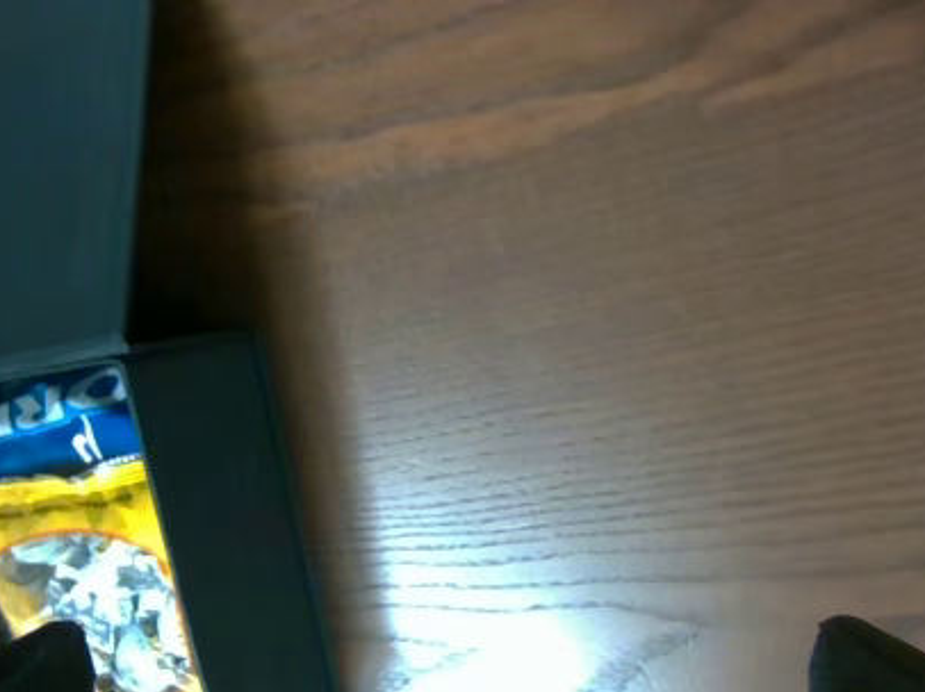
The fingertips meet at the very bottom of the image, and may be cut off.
Along the tool axis, the blue Oreo packet sits beyond the tool tip by 7in.
I need to move sideways to line up with the blue Oreo packet, and the move is 6in left.
